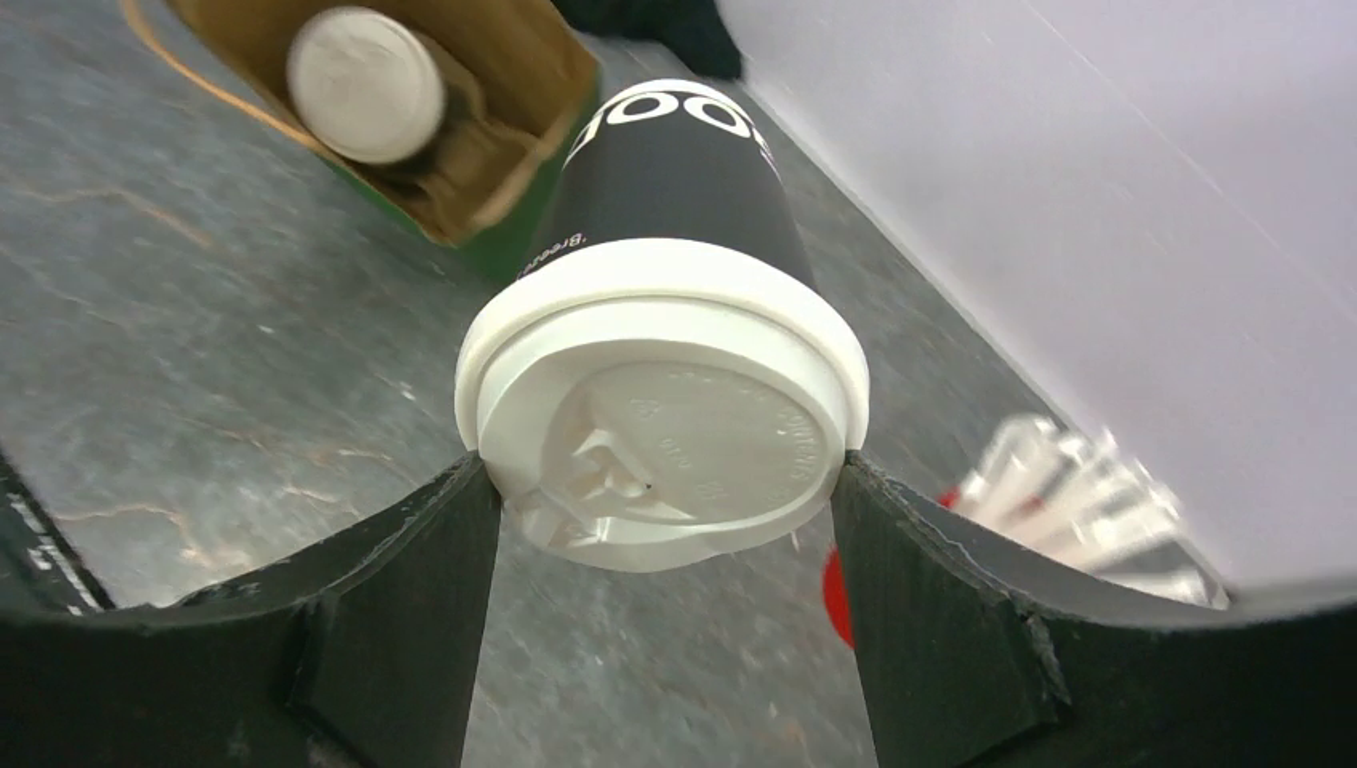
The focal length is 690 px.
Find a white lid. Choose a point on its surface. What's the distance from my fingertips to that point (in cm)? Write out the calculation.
Where the fingertips would meet: at (667, 464), depth ~ 15.0 cm
White lid: at (365, 84), depth ~ 42.5 cm
Ahead = object depth - fingertip depth = 42.5 - 15.0 = 27.5 cm
Right of the fingertips ~ -19.0 cm
Down from the fingertips ~ -20.4 cm
Total distance = sqrt(ahead**2 + right**2 + down**2) = sqrt(27.5**2 + (-19.0)**2 + (-20.4)**2) = 39.2 cm
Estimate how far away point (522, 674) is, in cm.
46.0
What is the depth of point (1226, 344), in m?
0.593
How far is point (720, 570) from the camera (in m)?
0.531
